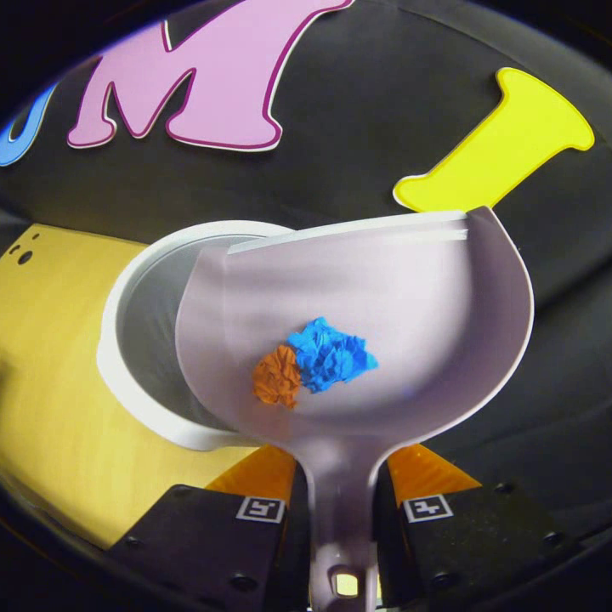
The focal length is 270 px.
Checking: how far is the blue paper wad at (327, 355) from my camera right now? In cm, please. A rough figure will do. 16 centimetres
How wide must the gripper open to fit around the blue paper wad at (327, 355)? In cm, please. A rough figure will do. 4 centimetres
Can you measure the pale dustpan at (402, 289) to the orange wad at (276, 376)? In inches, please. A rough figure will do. 4 inches
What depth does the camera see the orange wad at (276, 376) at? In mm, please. 163 millimetres
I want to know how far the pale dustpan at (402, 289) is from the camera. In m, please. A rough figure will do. 0.17 metres
